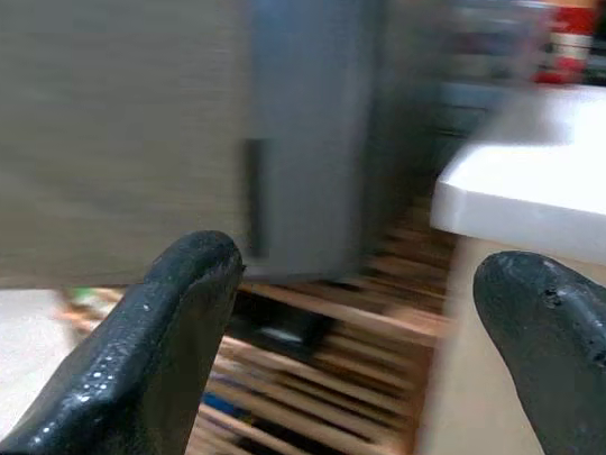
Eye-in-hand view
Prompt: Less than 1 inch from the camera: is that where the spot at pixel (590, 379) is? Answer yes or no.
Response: No.

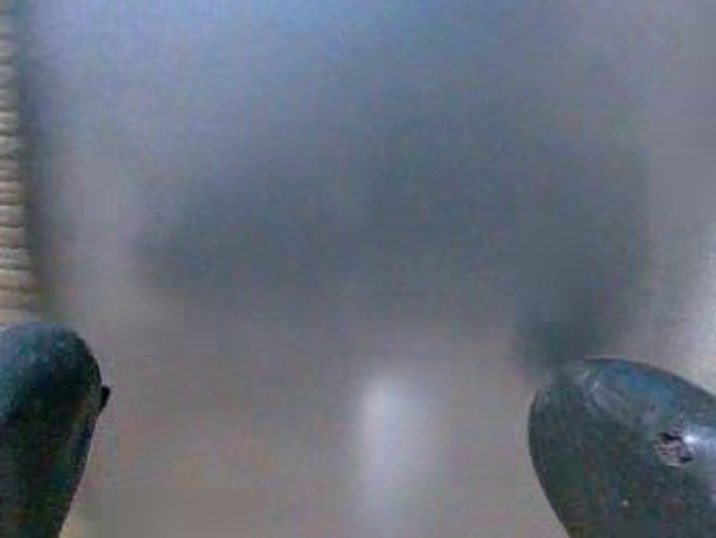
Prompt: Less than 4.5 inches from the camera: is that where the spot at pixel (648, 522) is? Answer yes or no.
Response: Yes.

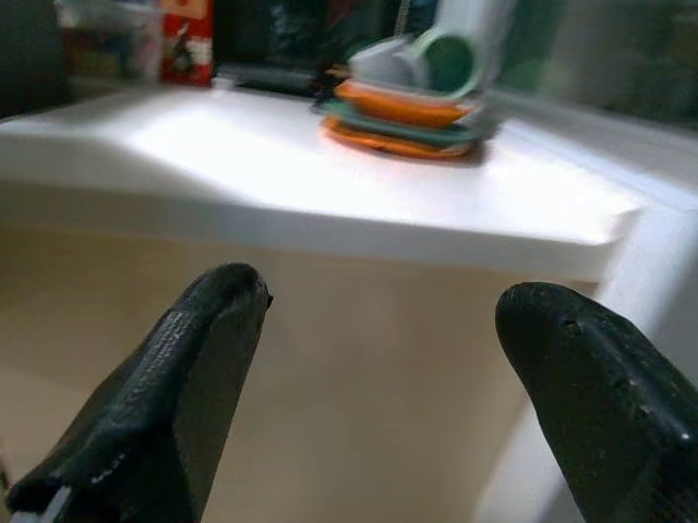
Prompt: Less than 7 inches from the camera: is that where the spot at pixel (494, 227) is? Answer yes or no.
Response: No.

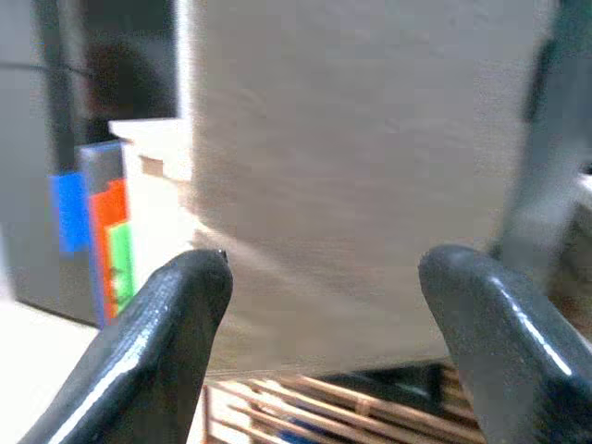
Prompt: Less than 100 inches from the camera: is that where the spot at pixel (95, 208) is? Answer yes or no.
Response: Yes.

